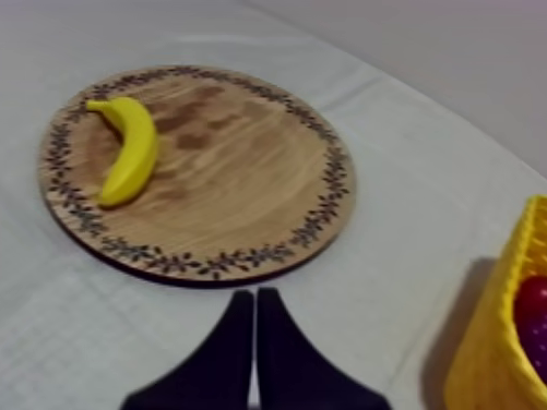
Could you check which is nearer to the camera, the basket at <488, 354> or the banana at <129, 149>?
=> The basket
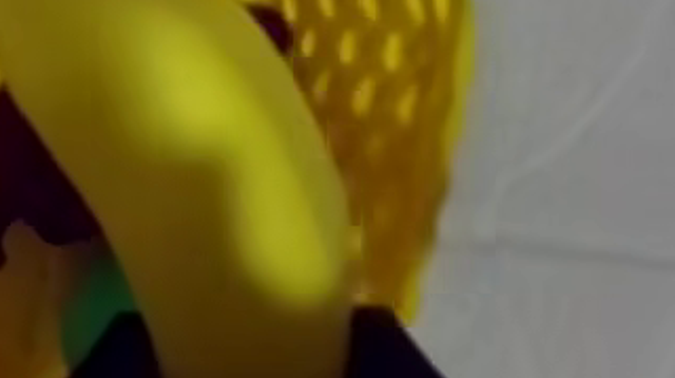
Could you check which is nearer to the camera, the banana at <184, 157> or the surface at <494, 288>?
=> The banana at <184, 157>
